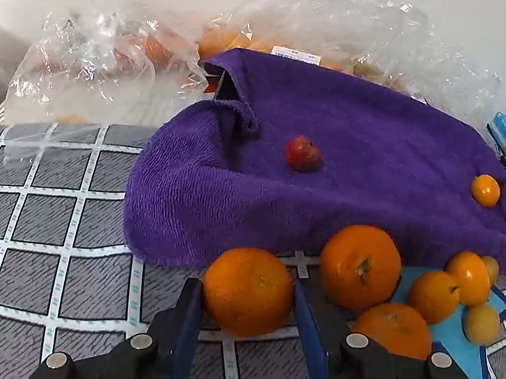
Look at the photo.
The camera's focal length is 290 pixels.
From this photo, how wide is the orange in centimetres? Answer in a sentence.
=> The estimated width of the orange is 3.5 cm.
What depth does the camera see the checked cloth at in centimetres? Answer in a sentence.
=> The scene depth at the checked cloth is 11.6 cm.
